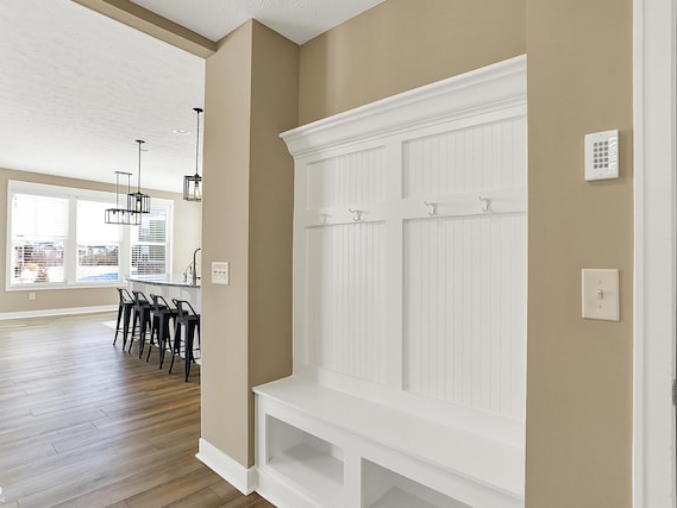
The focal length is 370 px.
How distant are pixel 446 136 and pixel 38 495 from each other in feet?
9.46

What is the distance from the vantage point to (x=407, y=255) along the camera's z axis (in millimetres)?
1883

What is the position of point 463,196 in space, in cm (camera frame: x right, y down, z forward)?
(57, -26, 167)

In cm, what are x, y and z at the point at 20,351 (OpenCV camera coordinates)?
(-421, 130, 502)

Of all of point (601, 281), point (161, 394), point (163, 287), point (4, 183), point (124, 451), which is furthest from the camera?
point (4, 183)

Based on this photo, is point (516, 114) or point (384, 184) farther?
point (384, 184)

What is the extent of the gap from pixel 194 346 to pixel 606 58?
489 cm

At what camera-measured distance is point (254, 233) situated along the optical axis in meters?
2.19

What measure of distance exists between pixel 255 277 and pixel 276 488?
1.17 m

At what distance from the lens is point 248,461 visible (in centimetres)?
214

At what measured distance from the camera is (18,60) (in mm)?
2968

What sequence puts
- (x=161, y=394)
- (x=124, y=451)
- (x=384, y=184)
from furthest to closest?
(x=161, y=394), (x=124, y=451), (x=384, y=184)

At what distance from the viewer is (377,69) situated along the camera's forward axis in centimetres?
201

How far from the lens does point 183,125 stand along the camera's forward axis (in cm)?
454

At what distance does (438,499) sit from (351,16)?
8.54 feet

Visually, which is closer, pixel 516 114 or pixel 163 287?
pixel 516 114

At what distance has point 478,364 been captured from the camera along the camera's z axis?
63.6 inches

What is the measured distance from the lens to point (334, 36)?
222 centimetres

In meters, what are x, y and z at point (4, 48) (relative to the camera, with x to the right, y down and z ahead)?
(-2.47, -1.52, 2.79)

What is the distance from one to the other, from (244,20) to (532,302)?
2.20 metres

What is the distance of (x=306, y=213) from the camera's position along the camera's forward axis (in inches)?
92.9

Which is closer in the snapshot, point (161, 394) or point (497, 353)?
point (497, 353)

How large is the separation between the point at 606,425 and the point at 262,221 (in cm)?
185
